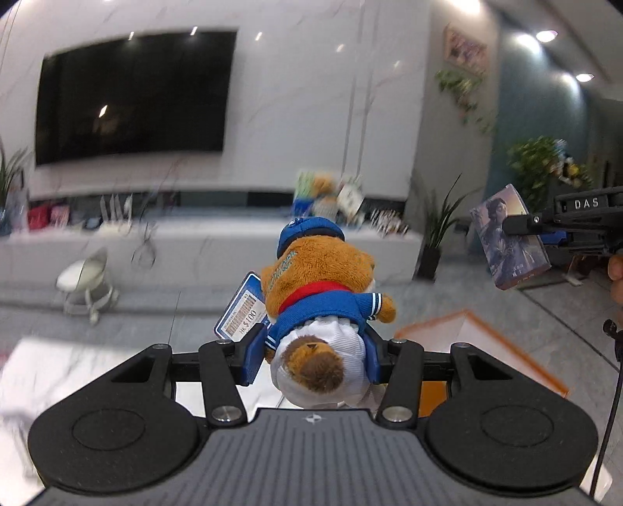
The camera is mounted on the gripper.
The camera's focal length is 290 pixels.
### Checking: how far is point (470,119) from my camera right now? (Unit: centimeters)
176.5

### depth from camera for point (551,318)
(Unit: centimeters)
153.6

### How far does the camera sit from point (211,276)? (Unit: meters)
1.475

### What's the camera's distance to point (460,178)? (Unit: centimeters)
195.3

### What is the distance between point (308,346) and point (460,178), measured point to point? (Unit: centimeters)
225.5

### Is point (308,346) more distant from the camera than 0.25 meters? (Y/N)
N.

